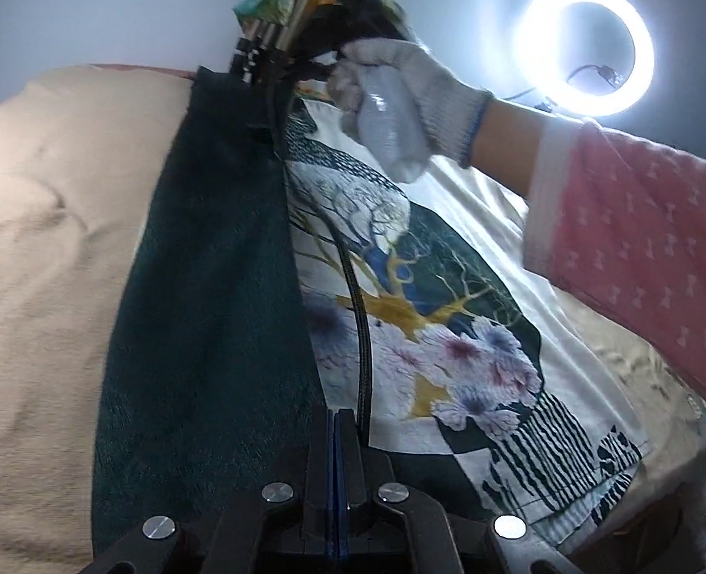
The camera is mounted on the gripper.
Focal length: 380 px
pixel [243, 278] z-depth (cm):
18.5
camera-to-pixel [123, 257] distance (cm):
16.9
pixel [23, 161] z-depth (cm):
18.3
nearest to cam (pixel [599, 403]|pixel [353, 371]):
pixel [353, 371]
